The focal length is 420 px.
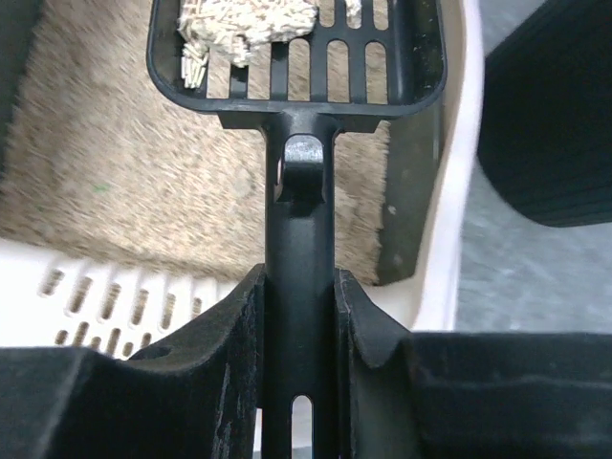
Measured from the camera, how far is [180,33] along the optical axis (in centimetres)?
15.3

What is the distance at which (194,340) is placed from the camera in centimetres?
8.6

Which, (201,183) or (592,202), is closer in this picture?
(201,183)

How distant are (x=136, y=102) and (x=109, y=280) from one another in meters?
0.12

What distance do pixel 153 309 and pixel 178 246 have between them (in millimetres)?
68

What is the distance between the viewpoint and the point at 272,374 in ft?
0.39

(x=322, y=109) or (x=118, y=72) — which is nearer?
(x=322, y=109)

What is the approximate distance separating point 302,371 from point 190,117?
198 millimetres

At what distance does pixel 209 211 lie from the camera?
0.26m

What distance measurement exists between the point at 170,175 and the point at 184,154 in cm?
1.6

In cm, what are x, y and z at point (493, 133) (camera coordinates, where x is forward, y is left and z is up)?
(33.3, -15.4, 7.9)

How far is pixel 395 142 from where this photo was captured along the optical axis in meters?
0.30

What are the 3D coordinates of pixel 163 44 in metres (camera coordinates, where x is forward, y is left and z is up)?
(0.141, 0.048, 0.062)

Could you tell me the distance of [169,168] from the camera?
0.832 ft

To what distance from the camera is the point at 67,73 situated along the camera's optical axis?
0.24 metres

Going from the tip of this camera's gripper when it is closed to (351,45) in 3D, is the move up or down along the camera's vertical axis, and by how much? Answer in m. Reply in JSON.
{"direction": "up", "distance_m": 0.091}

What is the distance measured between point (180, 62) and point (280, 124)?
5.0 centimetres

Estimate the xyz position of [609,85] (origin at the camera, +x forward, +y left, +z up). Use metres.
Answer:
(0.240, -0.183, 0.087)

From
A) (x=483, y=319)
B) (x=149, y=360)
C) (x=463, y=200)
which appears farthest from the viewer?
(x=483, y=319)

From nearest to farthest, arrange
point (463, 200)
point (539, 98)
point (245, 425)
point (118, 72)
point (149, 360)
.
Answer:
1. point (149, 360)
2. point (245, 425)
3. point (463, 200)
4. point (118, 72)
5. point (539, 98)

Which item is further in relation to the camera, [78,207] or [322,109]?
[78,207]

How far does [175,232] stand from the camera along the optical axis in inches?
9.80

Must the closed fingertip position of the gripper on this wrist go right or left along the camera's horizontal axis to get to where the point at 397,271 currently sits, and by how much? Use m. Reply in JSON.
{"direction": "right", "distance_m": 0.059}

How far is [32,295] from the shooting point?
6.68 inches

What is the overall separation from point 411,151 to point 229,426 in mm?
240

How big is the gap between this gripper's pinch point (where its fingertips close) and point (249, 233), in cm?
12.0

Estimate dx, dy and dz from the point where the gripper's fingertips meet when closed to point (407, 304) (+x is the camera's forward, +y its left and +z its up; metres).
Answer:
(0.067, -0.053, -0.022)
